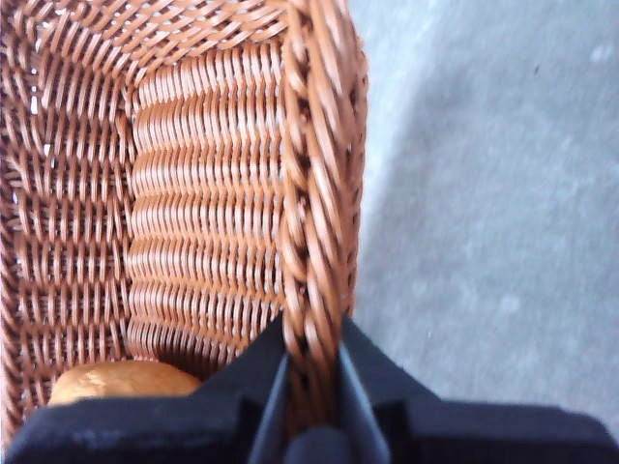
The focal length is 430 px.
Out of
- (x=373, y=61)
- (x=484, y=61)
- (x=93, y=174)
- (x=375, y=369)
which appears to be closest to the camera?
(x=375, y=369)

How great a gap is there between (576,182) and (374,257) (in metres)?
0.148

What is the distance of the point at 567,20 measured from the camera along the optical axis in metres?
0.322

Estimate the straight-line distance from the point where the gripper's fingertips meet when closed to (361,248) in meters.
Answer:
0.228

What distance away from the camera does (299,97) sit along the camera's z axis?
0.097 m

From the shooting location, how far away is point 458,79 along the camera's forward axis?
1.183 ft

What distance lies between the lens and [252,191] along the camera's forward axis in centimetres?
17.2

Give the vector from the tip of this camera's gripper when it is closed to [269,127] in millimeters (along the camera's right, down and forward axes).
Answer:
(-19, -67, 38)

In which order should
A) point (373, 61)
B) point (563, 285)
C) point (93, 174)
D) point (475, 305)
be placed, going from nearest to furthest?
1. point (93, 174)
2. point (563, 285)
3. point (475, 305)
4. point (373, 61)

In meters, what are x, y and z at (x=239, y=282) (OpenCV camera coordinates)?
(-0.031, 0.021, 0.174)

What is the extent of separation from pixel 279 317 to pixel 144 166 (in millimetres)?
146

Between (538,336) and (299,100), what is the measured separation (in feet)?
0.761

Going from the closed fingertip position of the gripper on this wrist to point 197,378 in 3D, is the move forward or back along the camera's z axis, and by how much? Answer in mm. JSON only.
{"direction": "forward", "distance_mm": 52}

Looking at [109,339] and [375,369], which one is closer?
[375,369]

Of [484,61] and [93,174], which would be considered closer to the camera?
[93,174]

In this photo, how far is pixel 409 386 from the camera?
3.35 inches

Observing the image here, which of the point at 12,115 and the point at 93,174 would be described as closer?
the point at 12,115

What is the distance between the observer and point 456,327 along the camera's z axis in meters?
0.291

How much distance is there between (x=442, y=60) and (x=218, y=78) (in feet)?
0.833

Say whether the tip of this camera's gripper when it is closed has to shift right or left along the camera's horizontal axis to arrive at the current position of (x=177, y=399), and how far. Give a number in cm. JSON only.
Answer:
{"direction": "left", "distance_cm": 1.8}

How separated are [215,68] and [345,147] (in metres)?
0.120

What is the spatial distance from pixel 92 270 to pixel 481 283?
0.769 feet

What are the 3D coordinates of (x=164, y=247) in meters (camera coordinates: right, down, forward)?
(-0.072, 0.008, 0.207)

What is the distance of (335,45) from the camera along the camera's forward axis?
95mm

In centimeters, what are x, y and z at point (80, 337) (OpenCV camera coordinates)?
(-11.5, 5.2, 21.4)

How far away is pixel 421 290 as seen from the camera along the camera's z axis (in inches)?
12.41

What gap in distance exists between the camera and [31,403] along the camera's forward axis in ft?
0.672
